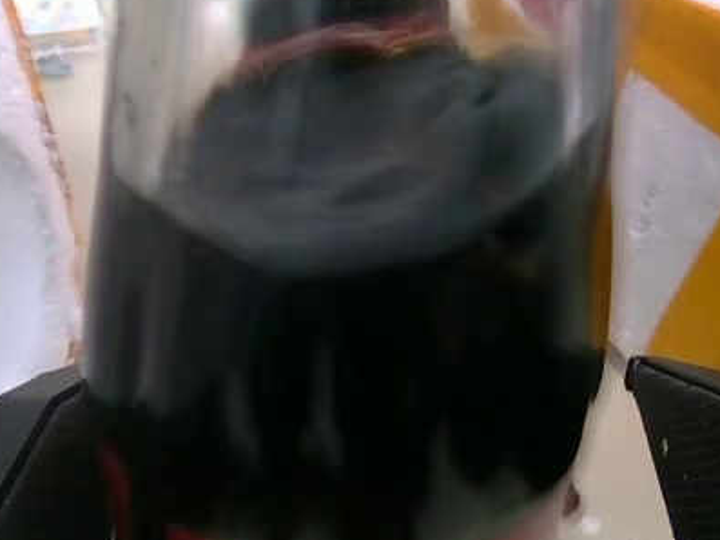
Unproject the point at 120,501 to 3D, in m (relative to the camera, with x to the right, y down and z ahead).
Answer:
(-0.024, 0.023, 0.069)

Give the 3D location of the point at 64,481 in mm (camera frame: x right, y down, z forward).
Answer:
(-29, 21, 68)

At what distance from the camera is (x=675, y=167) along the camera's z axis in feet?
0.549

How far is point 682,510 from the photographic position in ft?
0.281

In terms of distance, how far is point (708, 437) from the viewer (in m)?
0.081

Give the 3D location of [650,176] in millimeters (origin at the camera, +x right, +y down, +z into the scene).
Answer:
(68, -22, 174)

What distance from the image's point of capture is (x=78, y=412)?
0.238ft

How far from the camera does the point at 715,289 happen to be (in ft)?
0.535

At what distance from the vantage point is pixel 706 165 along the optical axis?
0.524 feet

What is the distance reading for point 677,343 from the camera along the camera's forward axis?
0.577ft

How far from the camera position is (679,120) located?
165mm

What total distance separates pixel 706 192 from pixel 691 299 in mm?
25

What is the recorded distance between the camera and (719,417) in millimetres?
79
